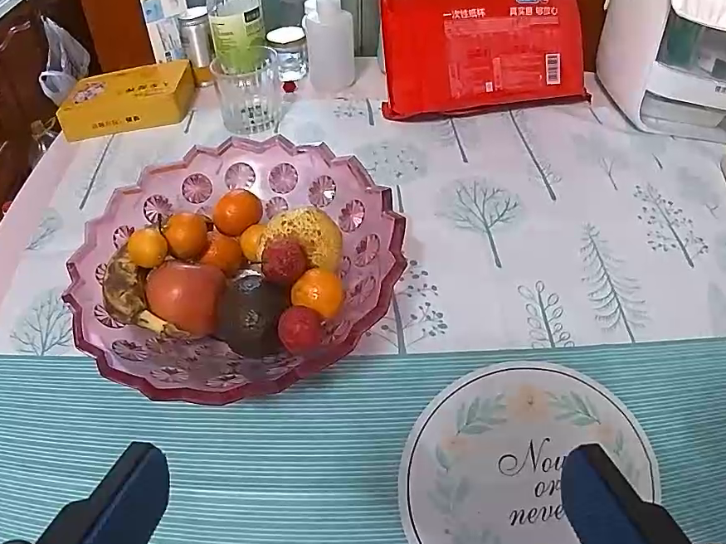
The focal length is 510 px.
**Question:** Which side of the white appliance @ (698, 38), right or left from the camera's view, can a gripper come in from sideways with no risk of bumping the yellow pear @ (310, 237)?
1. left 2. right
**Answer:** 2. right

**Question:** Which side of the white appliance @ (698, 38), right or left in the camera view, faces away from the red package @ (478, 55)?
1. right 2. left
**Answer:** 1. right

**Question:** If this photo were flipped left to right, which half would the dark avocado @ (252, 320) appear in, left or right?
1. left 2. right
**Answer:** 2. right

**Question:** When passing the dark avocado @ (252, 320) over to the red package @ (478, 55), does the object travel rightward in the photo?
1. yes 2. no
**Answer:** 1. yes

**Question:** If the yellow pear @ (310, 237) should be pushed toward the red apple @ (183, 297), do the fingers go on its left or right side in the camera image?
1. right 2. left
**Answer:** 1. right

**Question:** Reading the image line by line, starting at the top like a page of text, which of the yellow pear @ (310, 237) or the red package @ (478, 55) comes earlier?
1. the red package 2. the yellow pear
**Answer:** 1. the red package

